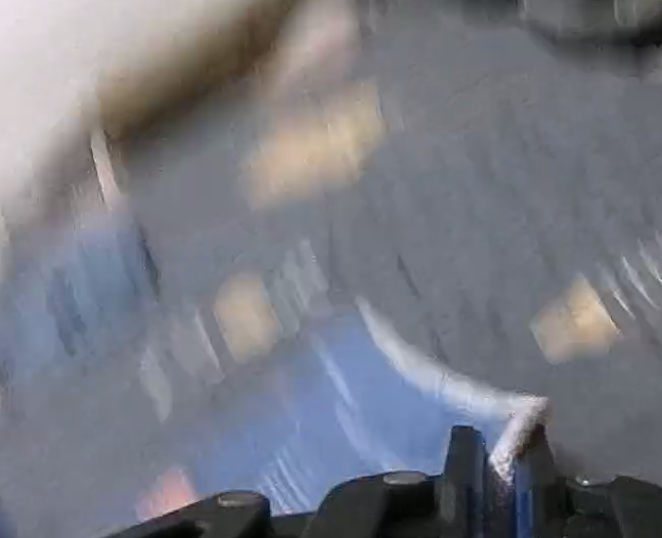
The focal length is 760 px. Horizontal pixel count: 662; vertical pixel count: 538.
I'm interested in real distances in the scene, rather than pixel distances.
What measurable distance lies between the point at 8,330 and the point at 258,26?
2.661 feet

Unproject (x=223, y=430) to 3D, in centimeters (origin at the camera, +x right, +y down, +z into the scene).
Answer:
(-8.7, 12.4, 58.9)

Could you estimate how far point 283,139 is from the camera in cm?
119.4

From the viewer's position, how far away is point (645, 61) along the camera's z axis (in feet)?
2.20

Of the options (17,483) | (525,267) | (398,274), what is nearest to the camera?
(525,267)

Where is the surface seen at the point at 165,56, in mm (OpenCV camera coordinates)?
(-374, -454, 1605)

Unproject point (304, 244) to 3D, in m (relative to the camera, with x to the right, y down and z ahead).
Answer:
(-0.028, -0.025, 0.793)

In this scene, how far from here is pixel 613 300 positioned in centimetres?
43.9

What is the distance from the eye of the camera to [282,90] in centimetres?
151.1

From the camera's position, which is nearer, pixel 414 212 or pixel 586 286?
pixel 586 286

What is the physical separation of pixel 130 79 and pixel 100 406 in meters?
1.04

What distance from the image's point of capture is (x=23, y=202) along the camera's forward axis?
2014mm

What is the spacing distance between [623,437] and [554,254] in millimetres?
190

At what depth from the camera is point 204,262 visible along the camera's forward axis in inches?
36.69

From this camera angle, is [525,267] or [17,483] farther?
[17,483]

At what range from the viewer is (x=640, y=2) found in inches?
25.69

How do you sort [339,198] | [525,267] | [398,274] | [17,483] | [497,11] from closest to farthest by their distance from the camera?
1. [525,267]
2. [398,274]
3. [17,483]
4. [339,198]
5. [497,11]

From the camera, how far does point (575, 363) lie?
1.374 ft

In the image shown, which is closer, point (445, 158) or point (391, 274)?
point (391, 274)

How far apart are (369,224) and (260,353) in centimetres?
17.6

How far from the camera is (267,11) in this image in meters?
1.60

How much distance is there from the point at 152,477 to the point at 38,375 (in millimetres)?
414

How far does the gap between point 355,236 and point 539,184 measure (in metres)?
0.20
